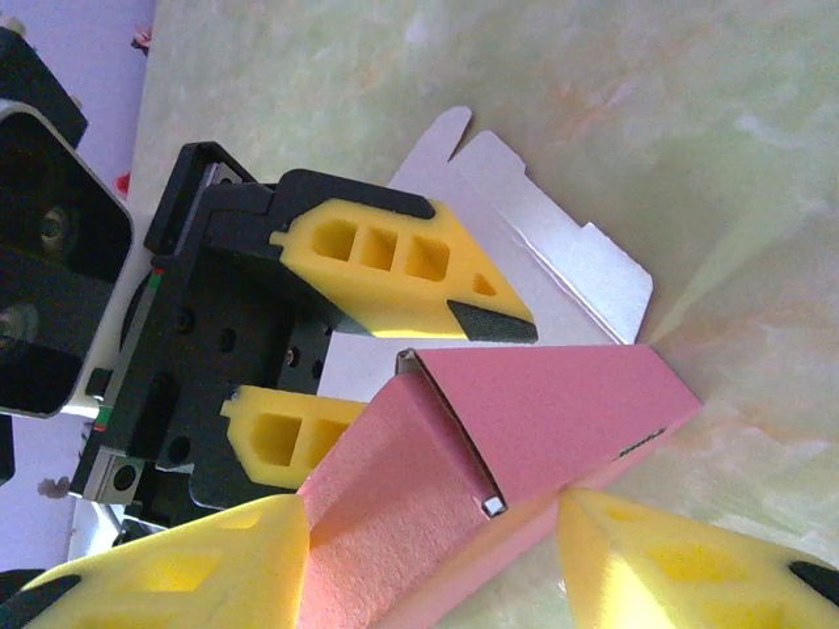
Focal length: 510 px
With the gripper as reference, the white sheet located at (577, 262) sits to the right.
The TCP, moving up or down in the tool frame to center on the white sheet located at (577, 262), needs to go 0.006 m up.
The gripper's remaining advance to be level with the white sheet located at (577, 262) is 0.124 m.
